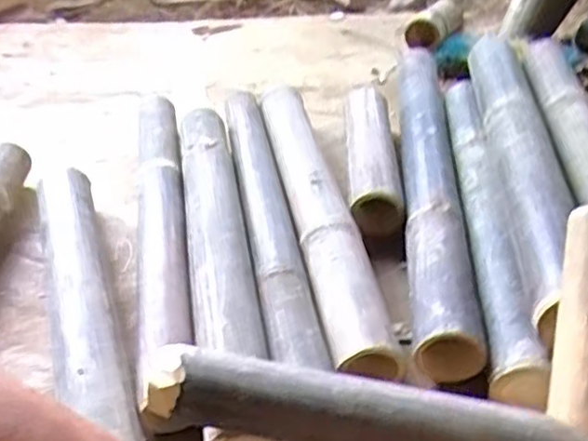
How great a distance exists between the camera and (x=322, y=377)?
1.872 feet

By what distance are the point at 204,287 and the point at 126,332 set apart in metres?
0.105

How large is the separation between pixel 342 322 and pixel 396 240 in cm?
18.4

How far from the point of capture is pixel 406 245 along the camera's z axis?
85.9 centimetres

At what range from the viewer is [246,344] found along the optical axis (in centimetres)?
70.4

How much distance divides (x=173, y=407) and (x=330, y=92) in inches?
30.89

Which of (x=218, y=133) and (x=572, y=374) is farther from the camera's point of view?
(x=218, y=133)

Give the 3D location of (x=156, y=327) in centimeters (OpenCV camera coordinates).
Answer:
(-14.3, 11.2, 72.4)

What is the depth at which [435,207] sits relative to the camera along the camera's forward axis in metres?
0.855

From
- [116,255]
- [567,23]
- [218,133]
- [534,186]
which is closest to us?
[534,186]

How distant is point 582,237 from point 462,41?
31.35 inches

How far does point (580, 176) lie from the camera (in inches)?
32.63

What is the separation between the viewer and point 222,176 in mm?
925

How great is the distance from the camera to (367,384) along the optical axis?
0.562 meters

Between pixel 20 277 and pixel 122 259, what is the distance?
0.128 m

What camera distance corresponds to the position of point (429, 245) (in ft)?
2.635

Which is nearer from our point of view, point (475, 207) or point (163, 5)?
point (475, 207)

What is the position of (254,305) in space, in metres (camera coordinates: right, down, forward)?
(-0.042, 0.090, 0.741)

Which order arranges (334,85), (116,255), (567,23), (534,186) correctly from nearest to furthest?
(534,186), (116,255), (334,85), (567,23)

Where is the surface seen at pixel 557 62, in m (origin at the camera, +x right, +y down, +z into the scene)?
(0.370, -0.222, 1.006)

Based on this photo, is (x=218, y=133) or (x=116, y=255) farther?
(x=218, y=133)

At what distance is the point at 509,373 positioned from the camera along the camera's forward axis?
669mm

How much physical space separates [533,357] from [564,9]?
36.06 inches
